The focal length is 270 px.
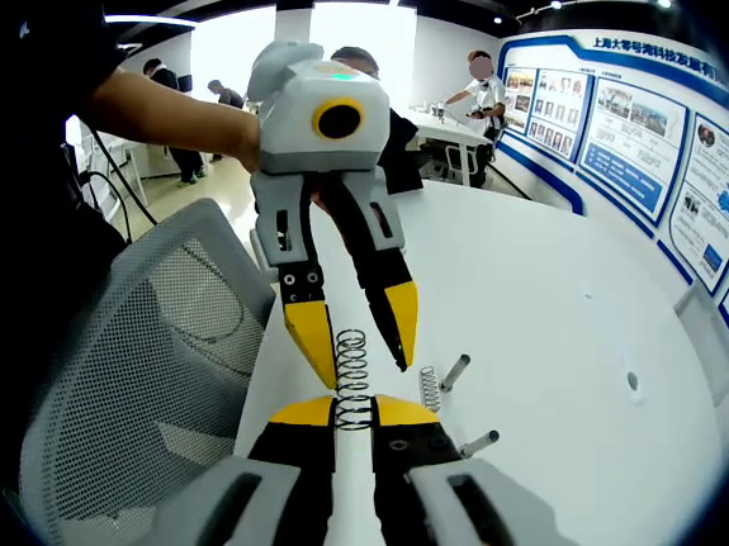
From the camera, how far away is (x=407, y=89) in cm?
350.7

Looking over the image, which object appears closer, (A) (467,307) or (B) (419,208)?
(A) (467,307)

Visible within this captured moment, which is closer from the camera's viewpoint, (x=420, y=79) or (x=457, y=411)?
(x=457, y=411)

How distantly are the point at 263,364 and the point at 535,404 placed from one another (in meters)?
0.327

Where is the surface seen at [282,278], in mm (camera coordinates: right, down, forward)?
(-43, 3, 135)

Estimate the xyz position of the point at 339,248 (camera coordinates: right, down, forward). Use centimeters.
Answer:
(-4.3, -4.1, 44.9)

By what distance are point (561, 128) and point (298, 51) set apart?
336.9cm

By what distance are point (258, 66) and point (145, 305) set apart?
0.228 m

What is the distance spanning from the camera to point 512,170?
321.9cm

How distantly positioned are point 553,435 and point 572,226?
763 mm

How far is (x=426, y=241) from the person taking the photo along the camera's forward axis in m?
0.493

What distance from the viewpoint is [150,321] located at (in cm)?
19.5

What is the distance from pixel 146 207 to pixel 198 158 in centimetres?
86.9

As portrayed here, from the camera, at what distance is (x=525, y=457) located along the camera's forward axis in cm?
19.7

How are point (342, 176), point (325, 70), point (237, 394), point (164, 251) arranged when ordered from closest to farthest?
1. point (325, 70)
2. point (342, 176)
3. point (164, 251)
4. point (237, 394)

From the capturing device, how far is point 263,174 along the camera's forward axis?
0.147 meters

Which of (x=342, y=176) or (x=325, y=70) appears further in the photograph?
(x=342, y=176)

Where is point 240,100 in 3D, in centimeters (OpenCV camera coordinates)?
(-175.7, -247.7, 295.1)

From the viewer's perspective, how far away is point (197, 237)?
25.3 cm

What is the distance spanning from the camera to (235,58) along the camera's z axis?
3.059 m

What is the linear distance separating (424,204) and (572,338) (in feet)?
1.465

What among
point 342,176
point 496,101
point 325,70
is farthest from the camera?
point 496,101

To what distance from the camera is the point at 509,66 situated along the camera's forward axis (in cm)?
280.3
